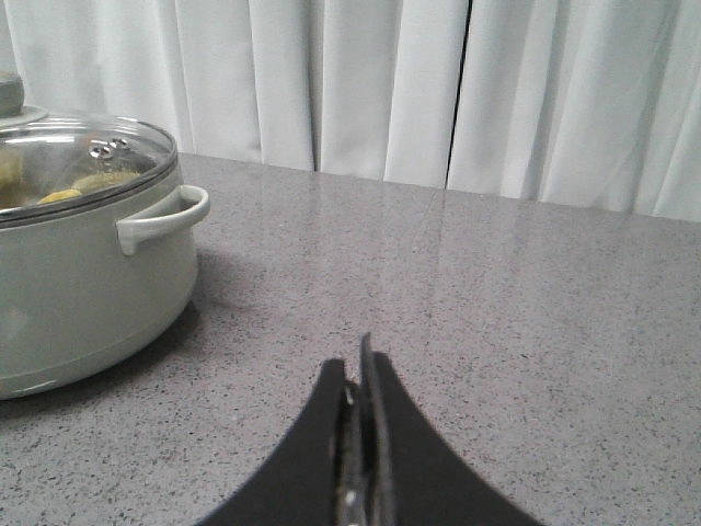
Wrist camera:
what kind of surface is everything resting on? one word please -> countertop
Estimate depth: the pot @ <76, 297>. -> 33.7 centimetres
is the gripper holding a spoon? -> no, the gripper isn't holding a spoon.
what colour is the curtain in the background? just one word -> white
